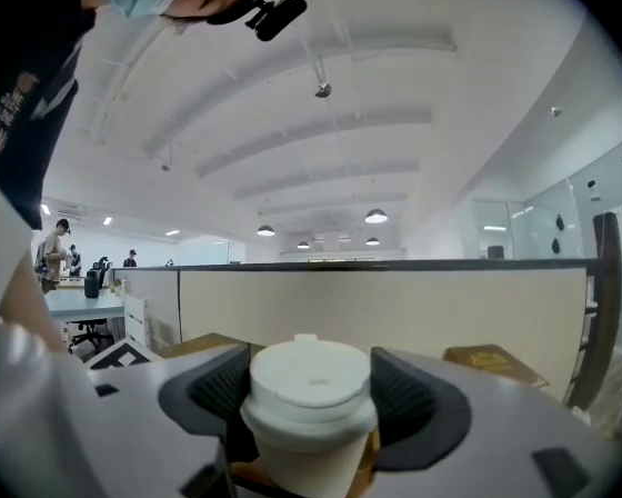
1. distance camera the point at (368, 254)
I need it in m.
Close to 6.42 metres.
2. distance camera the point at (421, 335)
I need it in m.
Close to 0.36 metres.
3. distance camera the point at (221, 169)
I need it in m.
Close to 3.80 metres.
4. distance camera the point at (384, 182)
I need it in m.
Close to 4.17 metres.
5. distance camera the point at (290, 145)
I need it in m.
Close to 3.26 metres.
